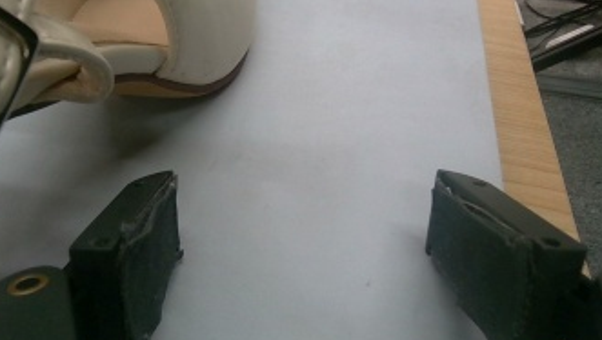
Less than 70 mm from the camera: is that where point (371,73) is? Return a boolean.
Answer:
False
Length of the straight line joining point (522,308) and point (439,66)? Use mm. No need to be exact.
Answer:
Roughly 119 mm
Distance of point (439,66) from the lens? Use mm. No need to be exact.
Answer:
Roughly 166 mm
